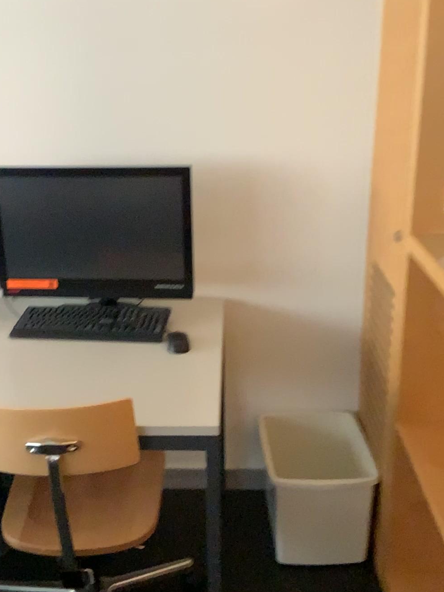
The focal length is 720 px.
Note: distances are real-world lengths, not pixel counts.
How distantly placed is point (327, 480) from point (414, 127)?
1.03m

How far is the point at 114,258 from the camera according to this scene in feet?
6.71

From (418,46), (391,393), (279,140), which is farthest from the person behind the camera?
(279,140)

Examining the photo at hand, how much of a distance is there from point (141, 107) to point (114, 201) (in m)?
0.34

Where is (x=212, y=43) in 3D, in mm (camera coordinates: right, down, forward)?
(-27, -730, 2050)

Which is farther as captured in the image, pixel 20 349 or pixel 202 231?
pixel 202 231

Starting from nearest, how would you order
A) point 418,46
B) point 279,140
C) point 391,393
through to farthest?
point 418,46 < point 391,393 < point 279,140

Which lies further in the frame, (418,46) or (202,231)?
(202,231)

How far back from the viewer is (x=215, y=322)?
2052 mm

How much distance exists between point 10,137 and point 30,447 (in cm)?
105

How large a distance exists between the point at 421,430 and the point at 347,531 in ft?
1.61

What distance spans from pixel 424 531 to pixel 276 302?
801 millimetres

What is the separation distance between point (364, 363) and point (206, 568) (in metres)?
0.82

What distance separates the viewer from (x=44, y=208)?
200cm

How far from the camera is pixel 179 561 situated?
2199 mm

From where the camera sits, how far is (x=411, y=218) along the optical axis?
183 centimetres

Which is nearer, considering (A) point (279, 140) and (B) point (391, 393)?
(B) point (391, 393)

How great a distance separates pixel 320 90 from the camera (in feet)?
6.89

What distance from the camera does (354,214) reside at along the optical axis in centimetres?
223

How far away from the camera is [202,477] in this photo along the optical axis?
229 cm

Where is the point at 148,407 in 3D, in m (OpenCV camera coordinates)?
(-0.17, 0.26, 1.66)

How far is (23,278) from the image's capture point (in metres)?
2.11

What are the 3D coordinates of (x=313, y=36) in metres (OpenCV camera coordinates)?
(0.26, -0.74, 2.04)
